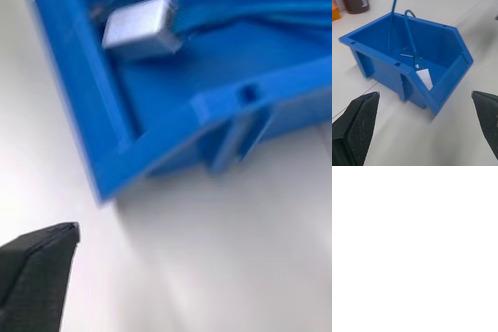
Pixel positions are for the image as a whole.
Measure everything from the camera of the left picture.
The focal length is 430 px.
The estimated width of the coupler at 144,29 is 4 cm.
